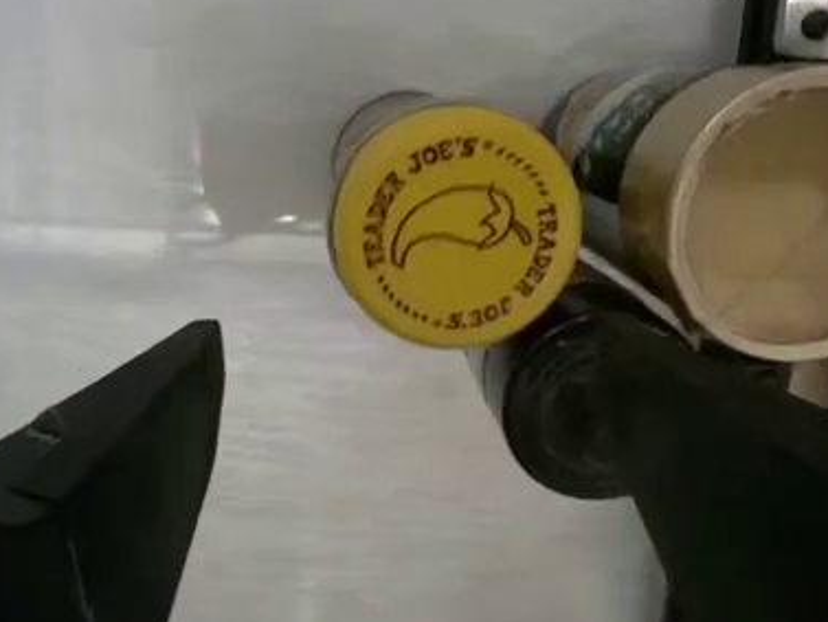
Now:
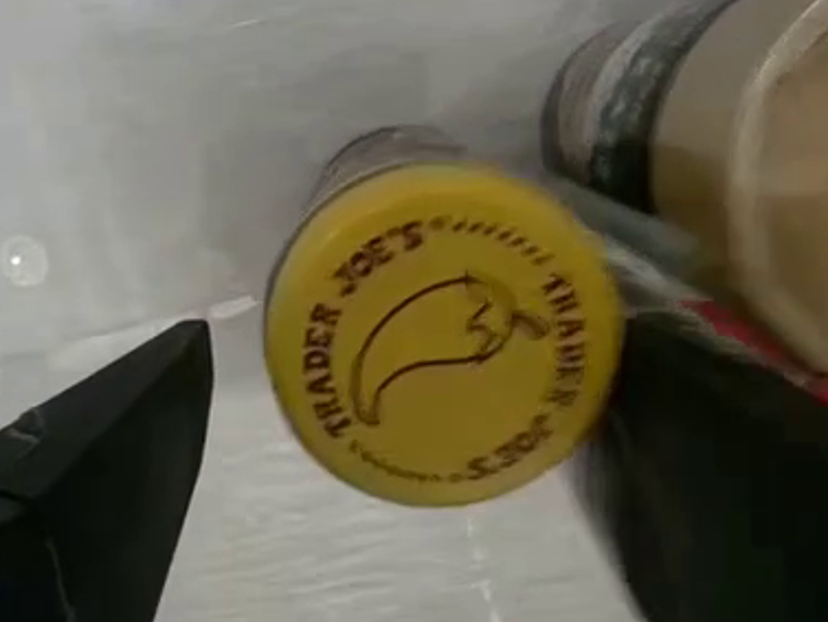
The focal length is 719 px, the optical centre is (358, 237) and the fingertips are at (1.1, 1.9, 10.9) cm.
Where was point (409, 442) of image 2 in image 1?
[416, 288]
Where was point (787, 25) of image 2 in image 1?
[741, 92]
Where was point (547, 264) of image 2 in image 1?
[546, 196]
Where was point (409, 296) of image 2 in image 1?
[453, 186]
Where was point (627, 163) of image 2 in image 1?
[605, 163]
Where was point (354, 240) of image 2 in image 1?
[425, 133]
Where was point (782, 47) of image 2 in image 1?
[734, 105]
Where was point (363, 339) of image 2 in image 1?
[413, 206]
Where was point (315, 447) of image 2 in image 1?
[350, 274]
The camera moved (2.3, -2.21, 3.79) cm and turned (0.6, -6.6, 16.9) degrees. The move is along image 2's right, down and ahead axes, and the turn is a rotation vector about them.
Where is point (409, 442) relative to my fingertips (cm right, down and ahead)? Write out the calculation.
Match in image 1: (416, 288)
Lens distortion: small
Without the rotation = (416, 288) rotated by (-0.6, 6.6, -16.9) degrees = (513, 265)
Disparity in y = 265 - 442 = -177 px
Pixels from centre = 265 - 237 = 28 px
Depth = (focal length · move down - pixels from centre · move ahead) / disparity = (719 · (-2.21) - 28 · 3.79) / (-177) = (-1588.99 - 106.12) / (-177) = -1695.11 / (-177) = 9.6 cm
Right of the camera = (x - centre x) · depth / focal length = (409 - 358) · 9.6 / 719 = 0.7 cm
Down from the camera = (y - centre y) · depth / focal length = (442 - 237) · 9.6 / 719 = 2.7 cm
From the fingertips = (right, down, depth) - fingertips = (0.7, 2.7, 9.6) - (1.1, 1.9, 10.9) = (-0.4, 0.8, -1.3) cm
Between the fingers? yes
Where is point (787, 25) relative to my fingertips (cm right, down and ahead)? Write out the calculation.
Match in image 1: (741, 92)
Lens distortion: small
Without the rotation = (741, 92) rotated by (-0.6, 6.6, -16.9) degrees = (789, -34)
Disparity in y = -34 - 25 = -59 px
Pixels from centre = -34 - 237 = -271 px
Depth = (focal length · move down - pixels from centre · move ahead) / disparity = (719 · (-2.21) - (-271) · 3.79) / (-59) = (-1588.99 - (-1027.09)) / (-59) = -561.9 / (-59) = 9.5 cm
Right of the camera = (x - centre x) · depth / focal length = (787 - 358) · 9.5 / 719 = 5.7 cm
Down from the camera = (y - centre y) · depth / focal length = (25 - 237) · 9.5 / 719 = -2.8 cm
From the fingertips = (right, down, depth) - fingertips = (5.7, -2.8, 9.5) - (1.1, 1.9, 10.9) = (4.6, -4.7, -1.4) cm
Between the fingers? no
